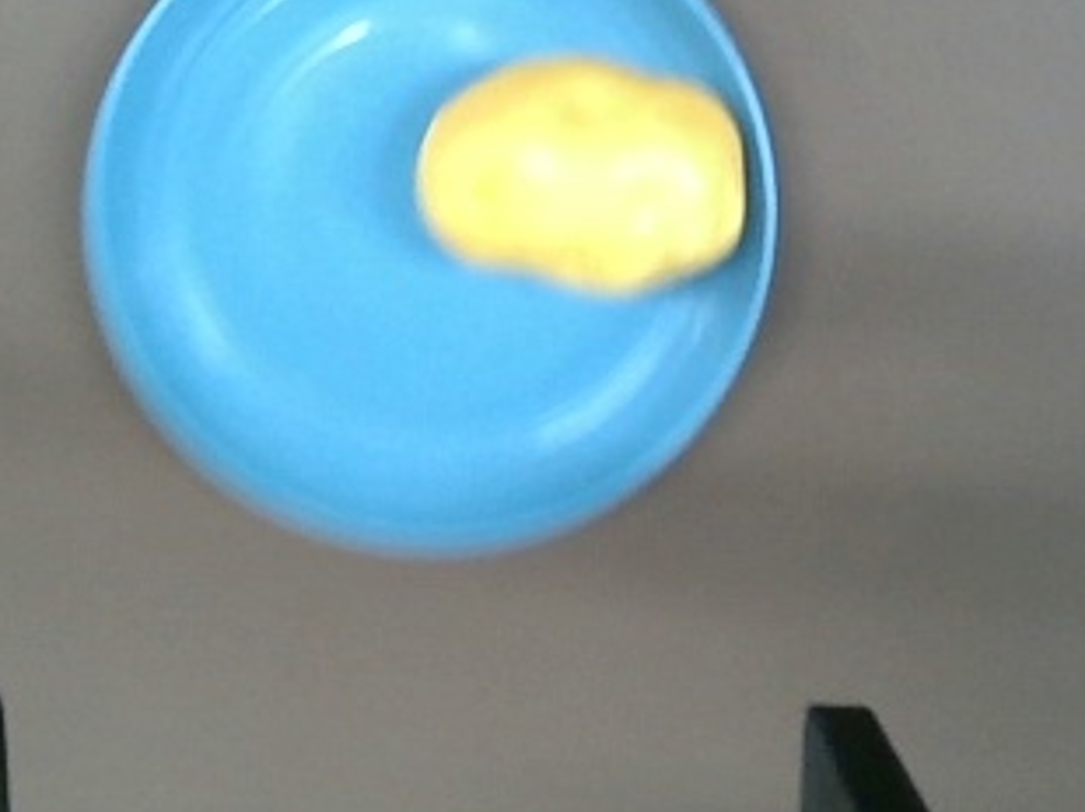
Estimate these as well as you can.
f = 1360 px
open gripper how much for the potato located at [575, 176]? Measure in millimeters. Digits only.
62

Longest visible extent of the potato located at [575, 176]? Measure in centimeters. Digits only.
8.9

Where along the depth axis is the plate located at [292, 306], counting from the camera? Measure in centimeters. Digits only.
40.8

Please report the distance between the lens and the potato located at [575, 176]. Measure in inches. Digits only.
14.1

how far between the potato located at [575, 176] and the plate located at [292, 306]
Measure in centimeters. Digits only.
10.3

